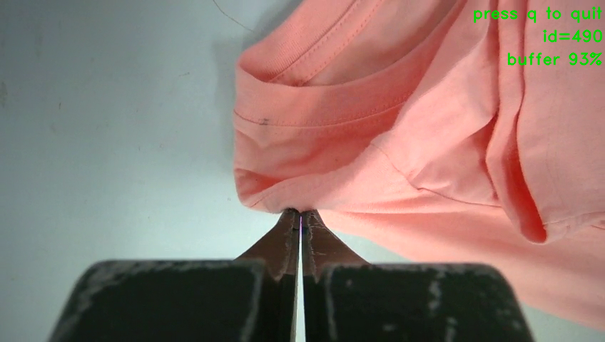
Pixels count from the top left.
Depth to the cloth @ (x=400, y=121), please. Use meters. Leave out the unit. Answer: 0.14
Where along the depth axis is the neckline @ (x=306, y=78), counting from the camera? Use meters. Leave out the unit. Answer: 0.15
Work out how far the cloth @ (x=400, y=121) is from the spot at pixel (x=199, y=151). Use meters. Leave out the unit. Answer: 0.10
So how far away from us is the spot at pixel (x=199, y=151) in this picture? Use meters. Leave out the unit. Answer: 0.16
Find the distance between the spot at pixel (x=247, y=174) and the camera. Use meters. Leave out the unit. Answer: 0.15
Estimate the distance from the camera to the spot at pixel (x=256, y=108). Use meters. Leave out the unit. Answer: 0.15
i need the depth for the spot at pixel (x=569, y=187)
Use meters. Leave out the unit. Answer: 0.16
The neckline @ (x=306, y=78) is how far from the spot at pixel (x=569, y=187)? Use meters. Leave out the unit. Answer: 0.15
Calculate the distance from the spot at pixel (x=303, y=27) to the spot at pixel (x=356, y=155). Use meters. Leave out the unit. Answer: 0.06
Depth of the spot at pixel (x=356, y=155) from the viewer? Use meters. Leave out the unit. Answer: 0.15
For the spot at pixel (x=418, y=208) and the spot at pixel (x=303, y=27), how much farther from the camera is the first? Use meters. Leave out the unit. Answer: 0.03
